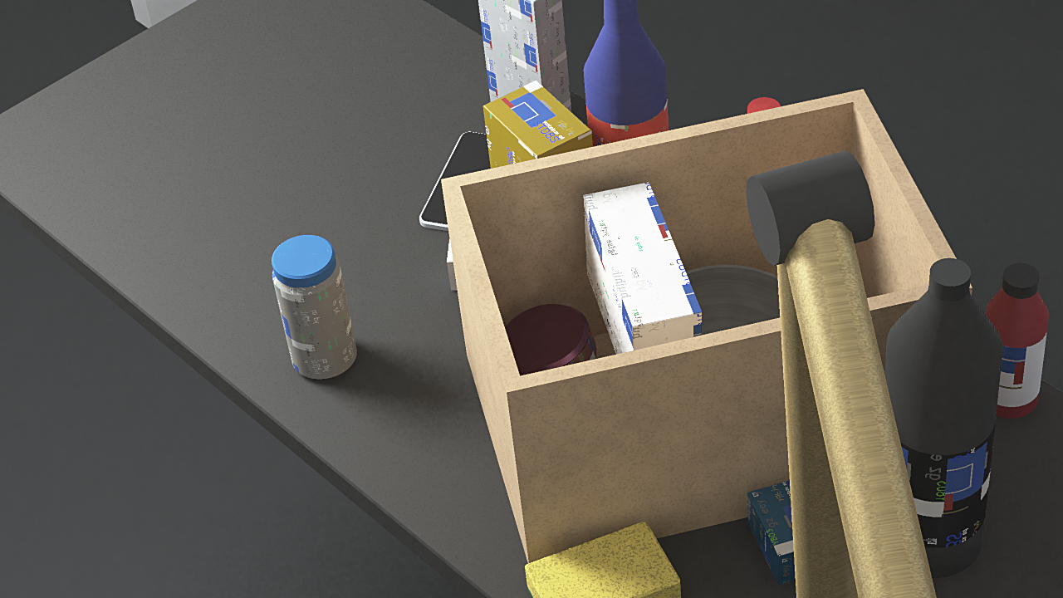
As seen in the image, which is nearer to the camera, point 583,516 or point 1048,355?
point 583,516

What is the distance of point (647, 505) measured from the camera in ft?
5.932

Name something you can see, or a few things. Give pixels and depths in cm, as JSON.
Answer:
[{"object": "jar", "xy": [313, 306], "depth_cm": 193.2}]

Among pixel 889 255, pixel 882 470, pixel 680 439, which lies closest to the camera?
pixel 882 470

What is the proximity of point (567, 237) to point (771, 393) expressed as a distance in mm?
270

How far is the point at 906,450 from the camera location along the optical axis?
1.693 m

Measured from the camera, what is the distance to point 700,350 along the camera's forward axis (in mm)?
1693

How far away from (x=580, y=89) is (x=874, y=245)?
5.771 feet

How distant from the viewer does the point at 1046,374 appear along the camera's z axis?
3.100m

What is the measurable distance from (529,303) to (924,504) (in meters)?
0.428

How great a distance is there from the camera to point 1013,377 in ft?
6.127

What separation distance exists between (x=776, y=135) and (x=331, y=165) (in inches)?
20.95

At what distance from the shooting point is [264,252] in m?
2.134

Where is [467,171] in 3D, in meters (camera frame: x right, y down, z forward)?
(-0.065, -0.129, 2.184)

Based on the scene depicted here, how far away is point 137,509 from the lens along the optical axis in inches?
120.39

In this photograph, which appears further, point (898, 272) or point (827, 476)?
point (898, 272)

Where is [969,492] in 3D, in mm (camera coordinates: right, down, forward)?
(348, 154, 1719)

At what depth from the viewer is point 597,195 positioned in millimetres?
1867
